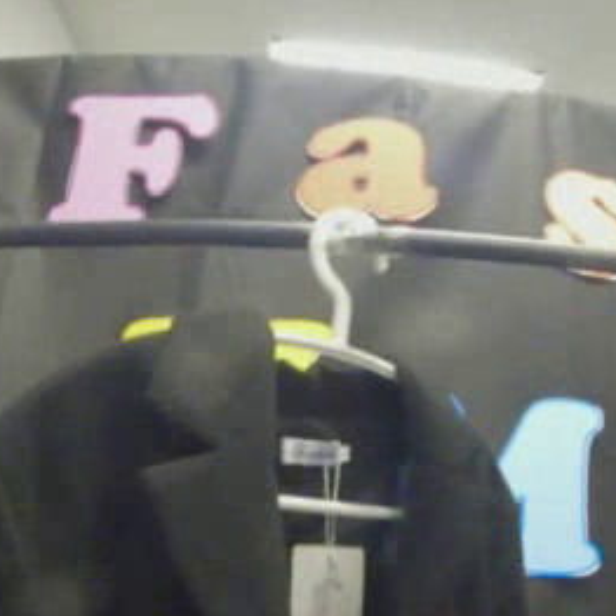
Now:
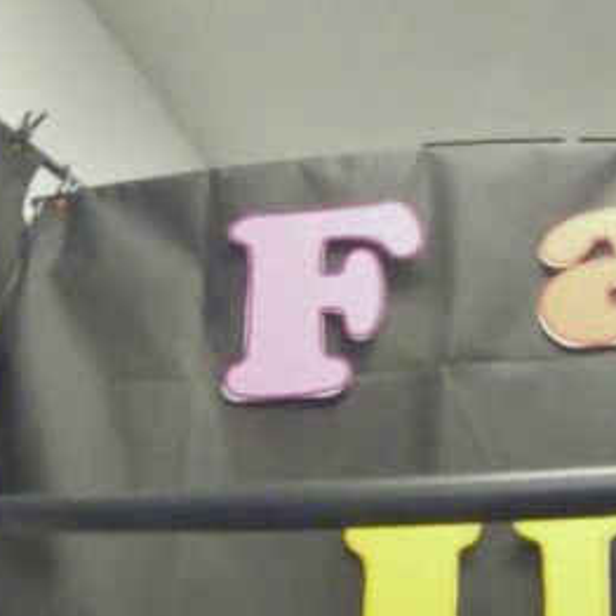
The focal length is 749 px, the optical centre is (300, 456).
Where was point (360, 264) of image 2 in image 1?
[166, 139]
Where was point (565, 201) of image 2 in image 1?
[341, 109]
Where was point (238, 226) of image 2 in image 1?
[77, 103]
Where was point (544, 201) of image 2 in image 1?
[324, 107]
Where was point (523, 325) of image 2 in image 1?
[281, 198]
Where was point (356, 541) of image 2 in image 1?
[128, 338]
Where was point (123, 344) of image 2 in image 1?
out of view
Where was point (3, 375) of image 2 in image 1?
out of view
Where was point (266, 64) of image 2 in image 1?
out of view
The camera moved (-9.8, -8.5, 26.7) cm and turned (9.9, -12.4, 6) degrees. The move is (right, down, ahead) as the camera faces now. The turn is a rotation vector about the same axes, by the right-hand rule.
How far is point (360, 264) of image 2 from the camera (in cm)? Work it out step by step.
Match in image 1: (166, 139)
Lens distortion: too large to triangulate
Depth: about 105.2 cm
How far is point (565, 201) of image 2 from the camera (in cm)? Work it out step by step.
Match in image 1: (341, 109)
Lens distortion: too large to triangulate
Depth: about 100.8 cm
